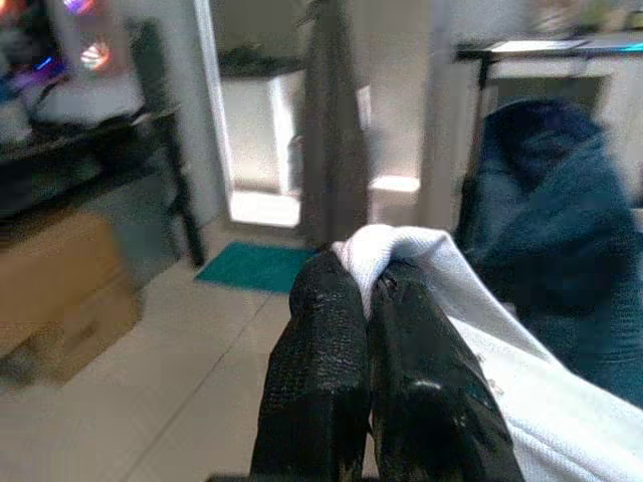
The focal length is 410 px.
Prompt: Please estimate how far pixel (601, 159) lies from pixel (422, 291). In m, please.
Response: 0.42

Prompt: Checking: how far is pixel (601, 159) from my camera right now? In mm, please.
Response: 397

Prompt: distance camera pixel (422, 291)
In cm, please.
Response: 7

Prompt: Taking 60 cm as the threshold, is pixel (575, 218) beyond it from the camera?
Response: No

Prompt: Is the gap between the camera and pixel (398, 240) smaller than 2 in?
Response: No

